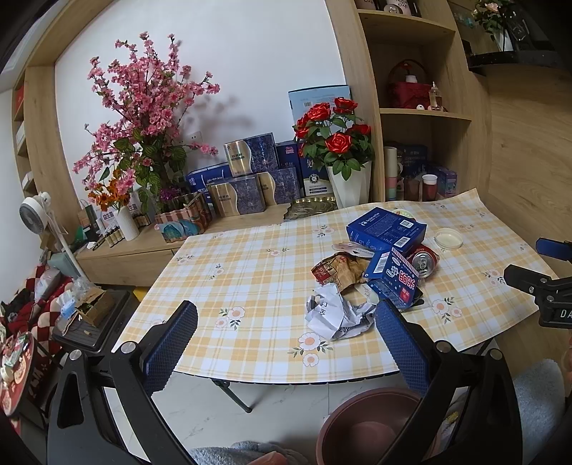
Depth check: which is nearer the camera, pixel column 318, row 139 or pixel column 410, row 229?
pixel column 410, row 229
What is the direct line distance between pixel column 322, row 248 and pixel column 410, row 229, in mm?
roughly 248 mm
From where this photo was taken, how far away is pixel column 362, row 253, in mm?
roughly 426 mm
